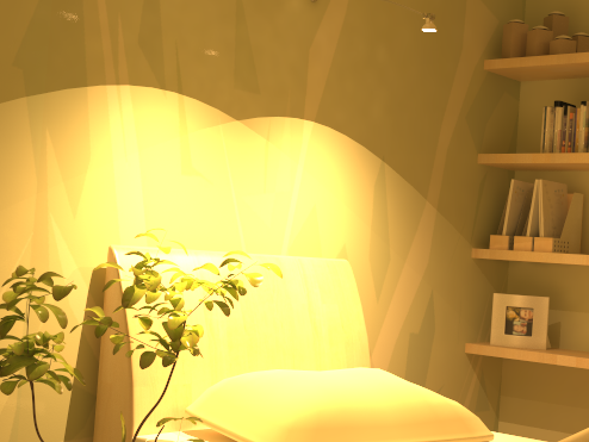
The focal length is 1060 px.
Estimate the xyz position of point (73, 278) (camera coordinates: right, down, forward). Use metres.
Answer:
(-0.61, 0.16, 2.99)

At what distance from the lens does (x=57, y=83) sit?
293cm

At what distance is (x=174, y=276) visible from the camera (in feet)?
9.13

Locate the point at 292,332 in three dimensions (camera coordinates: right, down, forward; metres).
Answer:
(0.00, 0.36, 3.40)

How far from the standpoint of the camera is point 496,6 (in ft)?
14.7

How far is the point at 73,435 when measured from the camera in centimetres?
300

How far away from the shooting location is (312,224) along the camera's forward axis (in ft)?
12.1

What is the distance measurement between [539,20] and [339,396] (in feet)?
7.93

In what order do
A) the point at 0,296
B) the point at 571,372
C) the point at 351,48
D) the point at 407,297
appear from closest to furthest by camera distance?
the point at 0,296 → the point at 351,48 → the point at 407,297 → the point at 571,372

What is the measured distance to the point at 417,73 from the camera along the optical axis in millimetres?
4100

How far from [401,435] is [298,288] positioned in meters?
0.77

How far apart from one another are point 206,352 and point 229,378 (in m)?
0.15

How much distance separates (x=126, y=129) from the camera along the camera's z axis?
3.10m

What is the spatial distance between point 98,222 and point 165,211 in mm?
241

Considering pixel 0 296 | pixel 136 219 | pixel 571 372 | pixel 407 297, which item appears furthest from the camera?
pixel 571 372

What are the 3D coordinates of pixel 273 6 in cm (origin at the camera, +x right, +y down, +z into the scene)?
(-7, -71, 352)

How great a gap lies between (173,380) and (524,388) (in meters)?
2.04

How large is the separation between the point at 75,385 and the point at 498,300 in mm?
2000

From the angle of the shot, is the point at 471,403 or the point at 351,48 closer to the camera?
the point at 351,48

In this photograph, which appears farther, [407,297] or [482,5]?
[482,5]

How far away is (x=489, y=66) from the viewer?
14.5ft

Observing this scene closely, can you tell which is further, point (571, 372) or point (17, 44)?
point (571, 372)

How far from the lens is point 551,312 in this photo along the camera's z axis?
4462 mm
